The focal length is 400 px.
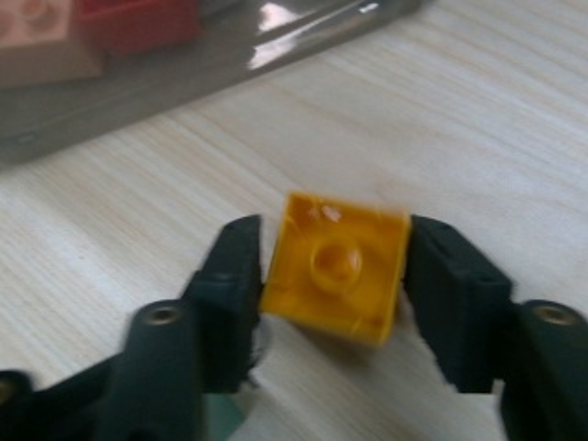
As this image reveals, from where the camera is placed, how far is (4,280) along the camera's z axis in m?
0.14

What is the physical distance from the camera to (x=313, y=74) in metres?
0.14

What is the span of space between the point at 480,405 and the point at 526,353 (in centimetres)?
5.7

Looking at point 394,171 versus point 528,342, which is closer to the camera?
point 528,342

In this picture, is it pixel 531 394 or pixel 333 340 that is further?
pixel 333 340

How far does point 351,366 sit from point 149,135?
0.334 feet

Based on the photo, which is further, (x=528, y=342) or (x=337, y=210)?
(x=337, y=210)

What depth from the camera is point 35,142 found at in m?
0.14

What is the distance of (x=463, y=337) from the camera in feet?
0.23

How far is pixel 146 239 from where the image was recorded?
0.13 meters

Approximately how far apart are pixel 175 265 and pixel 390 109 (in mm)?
86

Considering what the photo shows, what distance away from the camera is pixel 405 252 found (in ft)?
0.31

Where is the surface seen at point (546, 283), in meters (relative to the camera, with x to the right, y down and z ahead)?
(0.072, 0.018, 0.112)

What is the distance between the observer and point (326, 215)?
0.09 meters

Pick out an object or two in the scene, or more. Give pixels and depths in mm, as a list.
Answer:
- yellow brick [335,267]: 91 mm

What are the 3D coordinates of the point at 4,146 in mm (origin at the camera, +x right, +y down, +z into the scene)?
(-104, -27, 145)

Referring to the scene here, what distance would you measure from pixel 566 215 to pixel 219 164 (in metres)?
0.11

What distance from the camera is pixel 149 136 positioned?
140 millimetres
